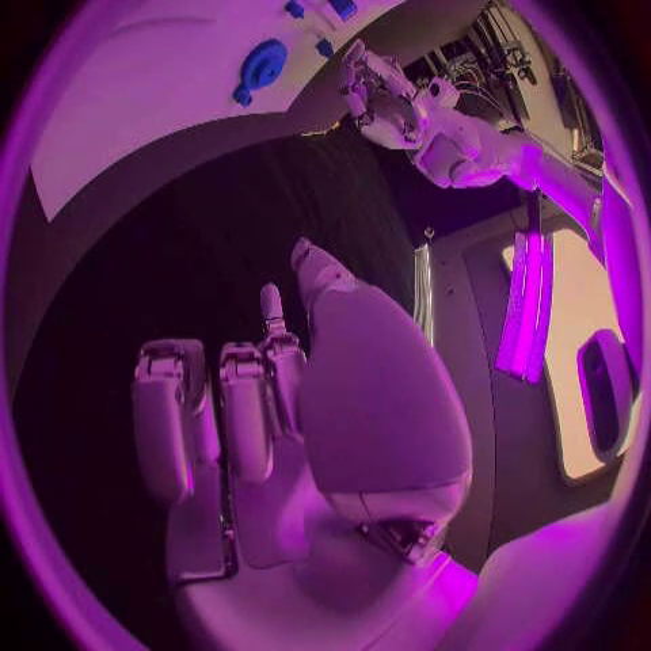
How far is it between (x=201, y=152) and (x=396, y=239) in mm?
2041

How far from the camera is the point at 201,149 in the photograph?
0.20 m

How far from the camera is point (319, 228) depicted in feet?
3.33

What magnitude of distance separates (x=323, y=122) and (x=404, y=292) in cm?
162.9

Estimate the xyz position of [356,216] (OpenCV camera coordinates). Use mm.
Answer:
(273, -681, 1326)

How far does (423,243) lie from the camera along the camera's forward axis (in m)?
2.32

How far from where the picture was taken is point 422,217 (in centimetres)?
211.2

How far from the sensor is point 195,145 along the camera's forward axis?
0.18m

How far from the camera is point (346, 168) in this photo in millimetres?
1359

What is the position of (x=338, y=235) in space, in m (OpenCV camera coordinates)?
(0.112, -0.466, 1.135)

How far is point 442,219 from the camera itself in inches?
78.16

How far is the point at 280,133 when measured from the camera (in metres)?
0.35

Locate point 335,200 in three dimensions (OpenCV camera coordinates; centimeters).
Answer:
(10.2, -70.2, 117.2)

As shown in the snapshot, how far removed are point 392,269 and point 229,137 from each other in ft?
5.46

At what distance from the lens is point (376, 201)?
65.01 inches
